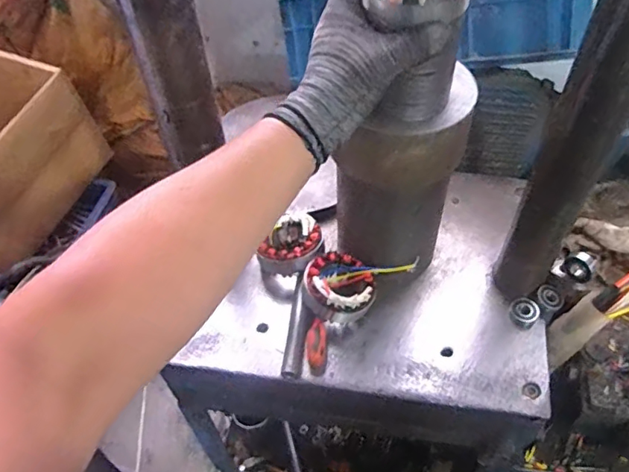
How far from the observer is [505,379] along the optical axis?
1.935 ft

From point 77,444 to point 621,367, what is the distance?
67.3 cm

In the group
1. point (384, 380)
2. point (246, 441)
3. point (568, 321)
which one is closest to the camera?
point (384, 380)

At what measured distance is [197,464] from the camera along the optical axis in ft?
3.213

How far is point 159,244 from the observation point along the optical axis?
1.117 feet

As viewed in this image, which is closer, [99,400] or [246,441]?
[99,400]

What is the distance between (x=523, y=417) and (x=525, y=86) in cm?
55.7

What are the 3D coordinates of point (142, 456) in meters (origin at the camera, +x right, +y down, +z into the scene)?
(-0.319, 0.418, 0.996)

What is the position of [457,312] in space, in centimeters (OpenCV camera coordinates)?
(18.3, 9.8, 65.4)

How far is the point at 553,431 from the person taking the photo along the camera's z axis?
0.689 metres

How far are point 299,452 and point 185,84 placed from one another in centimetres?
66.9

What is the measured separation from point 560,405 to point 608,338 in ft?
0.407

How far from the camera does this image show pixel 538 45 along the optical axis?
0.742m

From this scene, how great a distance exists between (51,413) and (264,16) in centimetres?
104.7

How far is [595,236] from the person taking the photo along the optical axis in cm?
77.9

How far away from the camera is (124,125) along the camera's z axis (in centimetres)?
116.8

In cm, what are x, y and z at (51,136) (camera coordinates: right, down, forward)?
(-42.3, -15.7, 92.3)

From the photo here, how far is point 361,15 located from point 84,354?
0.330 m

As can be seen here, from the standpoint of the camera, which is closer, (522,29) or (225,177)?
(225,177)

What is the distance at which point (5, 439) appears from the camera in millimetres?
267

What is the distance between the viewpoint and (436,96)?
49.3 centimetres

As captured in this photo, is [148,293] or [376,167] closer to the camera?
[148,293]

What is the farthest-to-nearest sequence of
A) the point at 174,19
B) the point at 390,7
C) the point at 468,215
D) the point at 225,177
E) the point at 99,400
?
the point at 468,215 > the point at 174,19 > the point at 390,7 > the point at 225,177 > the point at 99,400
